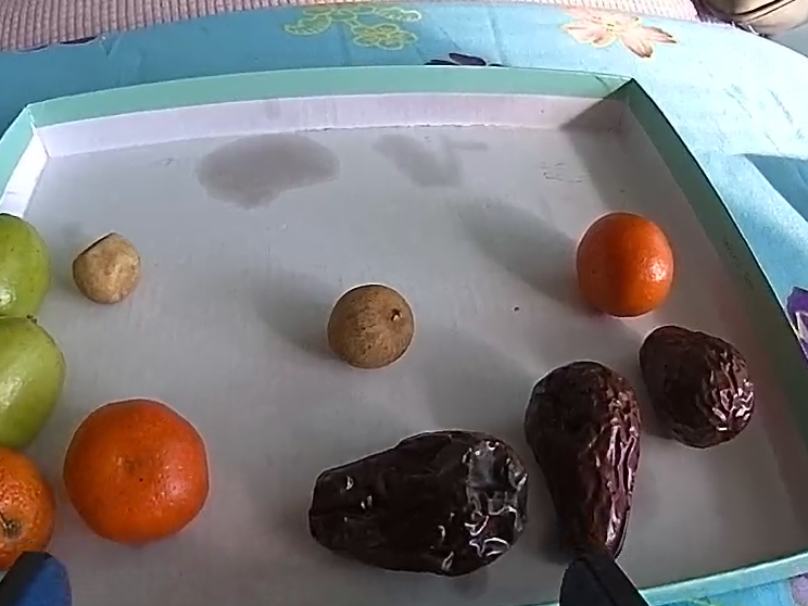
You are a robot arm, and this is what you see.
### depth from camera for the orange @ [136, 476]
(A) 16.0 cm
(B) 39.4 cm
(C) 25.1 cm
A

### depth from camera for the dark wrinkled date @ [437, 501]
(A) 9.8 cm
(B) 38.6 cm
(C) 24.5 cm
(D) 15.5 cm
D

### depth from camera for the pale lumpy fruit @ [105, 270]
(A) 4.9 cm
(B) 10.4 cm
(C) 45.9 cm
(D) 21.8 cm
D

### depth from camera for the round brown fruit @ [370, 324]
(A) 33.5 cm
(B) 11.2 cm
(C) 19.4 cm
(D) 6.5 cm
C

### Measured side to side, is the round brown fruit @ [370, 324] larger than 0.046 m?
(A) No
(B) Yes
A

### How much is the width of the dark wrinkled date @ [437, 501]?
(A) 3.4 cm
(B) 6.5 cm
A

